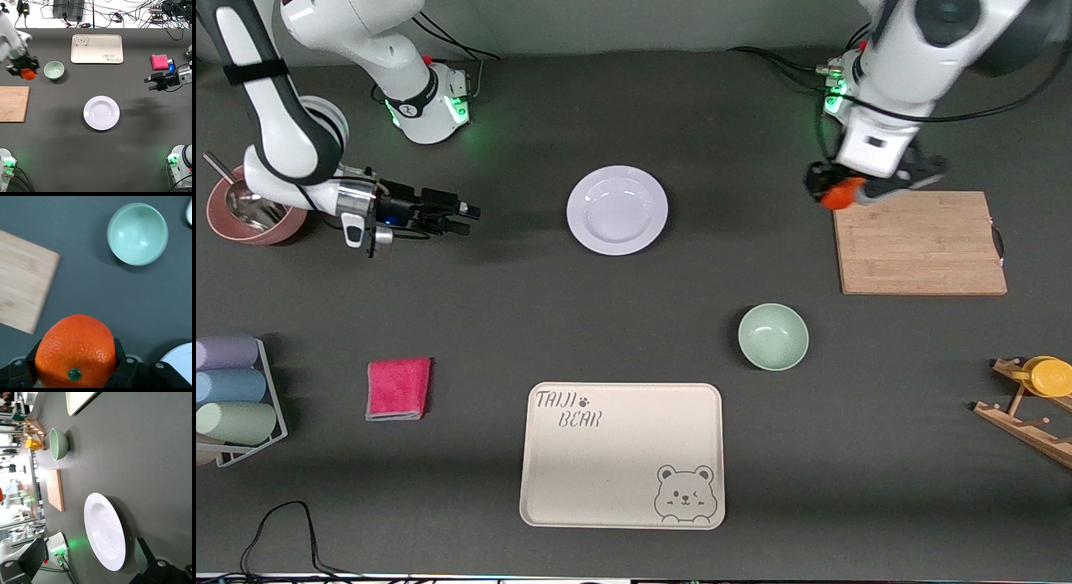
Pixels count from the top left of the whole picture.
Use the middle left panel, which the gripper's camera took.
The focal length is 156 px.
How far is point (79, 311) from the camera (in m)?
0.443
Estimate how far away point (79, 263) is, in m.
0.422
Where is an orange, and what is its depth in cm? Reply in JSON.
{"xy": [76, 350], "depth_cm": 10.9}
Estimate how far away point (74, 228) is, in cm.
40.8
